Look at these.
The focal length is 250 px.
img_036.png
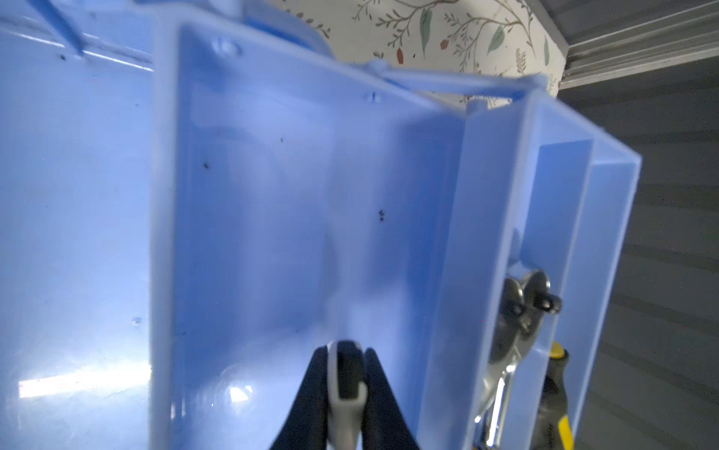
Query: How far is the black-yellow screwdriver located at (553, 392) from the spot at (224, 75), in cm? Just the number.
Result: 19.8
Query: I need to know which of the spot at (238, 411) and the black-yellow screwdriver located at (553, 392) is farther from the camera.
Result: black-yellow screwdriver located at (553, 392)
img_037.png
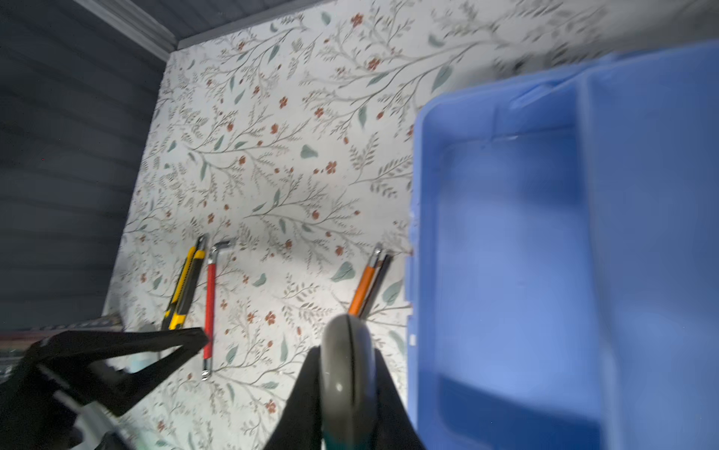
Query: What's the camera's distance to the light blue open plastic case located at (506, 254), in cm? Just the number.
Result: 22.0
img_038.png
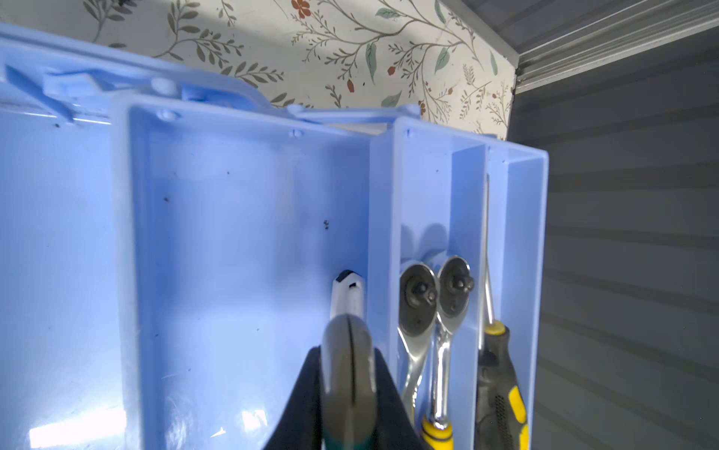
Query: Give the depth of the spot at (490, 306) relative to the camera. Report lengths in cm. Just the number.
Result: 15.4
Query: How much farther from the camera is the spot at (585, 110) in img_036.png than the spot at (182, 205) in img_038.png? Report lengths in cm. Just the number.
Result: 25.3
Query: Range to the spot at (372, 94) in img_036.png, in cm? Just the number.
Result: 8.5
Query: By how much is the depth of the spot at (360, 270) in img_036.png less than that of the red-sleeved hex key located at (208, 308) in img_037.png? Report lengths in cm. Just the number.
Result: 26.5
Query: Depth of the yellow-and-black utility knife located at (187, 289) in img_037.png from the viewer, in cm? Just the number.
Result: 40.1
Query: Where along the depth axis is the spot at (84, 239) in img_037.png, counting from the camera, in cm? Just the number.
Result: 53.4
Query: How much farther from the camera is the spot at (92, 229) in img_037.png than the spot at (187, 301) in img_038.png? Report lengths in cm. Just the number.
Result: 43.4
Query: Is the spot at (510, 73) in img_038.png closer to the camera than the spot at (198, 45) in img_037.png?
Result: yes
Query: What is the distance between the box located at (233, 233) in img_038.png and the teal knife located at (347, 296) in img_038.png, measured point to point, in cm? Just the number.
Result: 6.5
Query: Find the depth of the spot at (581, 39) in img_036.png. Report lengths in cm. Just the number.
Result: 34.7
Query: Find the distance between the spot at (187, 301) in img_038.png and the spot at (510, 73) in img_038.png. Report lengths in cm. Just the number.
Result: 44.0
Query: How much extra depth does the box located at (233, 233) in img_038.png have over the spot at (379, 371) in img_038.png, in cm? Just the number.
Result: 4.2
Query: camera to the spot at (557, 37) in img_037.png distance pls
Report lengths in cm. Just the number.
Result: 23.1
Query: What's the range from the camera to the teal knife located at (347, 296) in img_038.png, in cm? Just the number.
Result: 13.5
